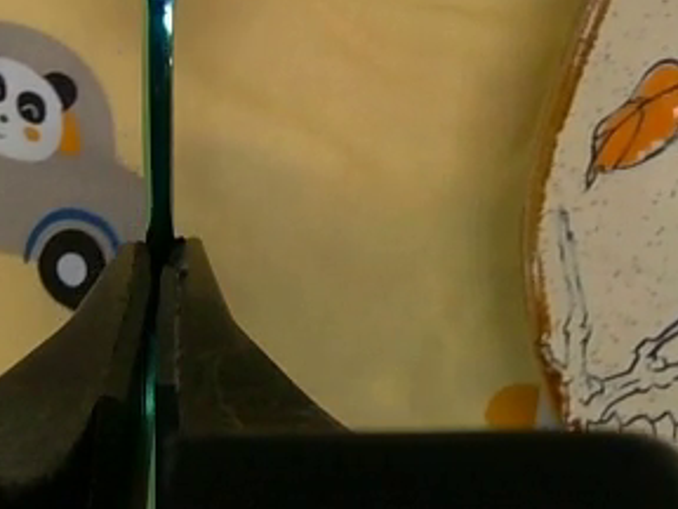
**Quick one: depth of pixel [27, 173]? (Unit: centimeters) Return JSON.**
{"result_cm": 20.1}

**what is distance between pixel [457, 111] and pixel [323, 335]
(Unit: centimeters) Return JSON.**
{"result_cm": 5.2}

**I'd like to know which is nearer the camera: pixel [323, 335] or pixel [587, 184]. Return JSON.**
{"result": "pixel [587, 184]"}

